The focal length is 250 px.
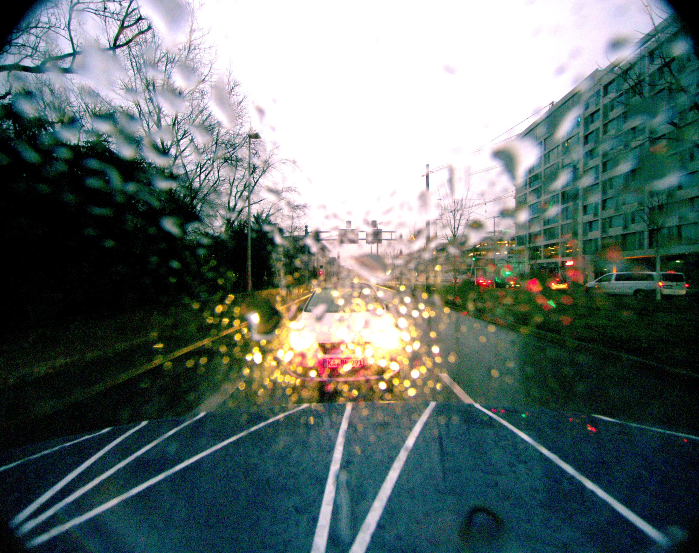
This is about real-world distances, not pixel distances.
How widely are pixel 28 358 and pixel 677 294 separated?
27.2 metres

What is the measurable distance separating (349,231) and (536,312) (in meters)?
21.7

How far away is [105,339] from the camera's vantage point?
15.1 ft

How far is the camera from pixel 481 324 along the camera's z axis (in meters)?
8.01

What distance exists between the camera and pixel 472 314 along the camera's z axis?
9352 mm

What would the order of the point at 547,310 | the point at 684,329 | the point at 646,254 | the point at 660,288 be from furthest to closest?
the point at 646,254, the point at 660,288, the point at 547,310, the point at 684,329

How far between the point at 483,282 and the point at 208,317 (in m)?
37.4

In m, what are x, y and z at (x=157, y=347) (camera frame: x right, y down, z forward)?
(-4.60, 1.62, 5.85)

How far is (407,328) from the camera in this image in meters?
7.82

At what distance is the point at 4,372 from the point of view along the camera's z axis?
128 inches

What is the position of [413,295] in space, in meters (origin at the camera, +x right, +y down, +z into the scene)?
(4.88, 1.24, 19.04)

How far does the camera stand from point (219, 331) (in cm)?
744

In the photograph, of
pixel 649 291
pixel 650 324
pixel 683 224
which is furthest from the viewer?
pixel 683 224

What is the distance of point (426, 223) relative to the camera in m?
18.8

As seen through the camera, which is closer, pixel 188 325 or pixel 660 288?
pixel 188 325

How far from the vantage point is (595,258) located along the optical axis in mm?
37983

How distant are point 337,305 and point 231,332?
3.59 metres

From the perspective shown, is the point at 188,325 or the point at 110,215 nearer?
the point at 188,325

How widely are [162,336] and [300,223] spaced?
2662cm

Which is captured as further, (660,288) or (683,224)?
(683,224)

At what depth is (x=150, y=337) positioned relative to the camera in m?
5.63

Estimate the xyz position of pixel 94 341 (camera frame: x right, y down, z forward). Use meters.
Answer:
(-4.59, 1.11, 4.39)

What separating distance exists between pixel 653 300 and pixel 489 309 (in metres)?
11.1
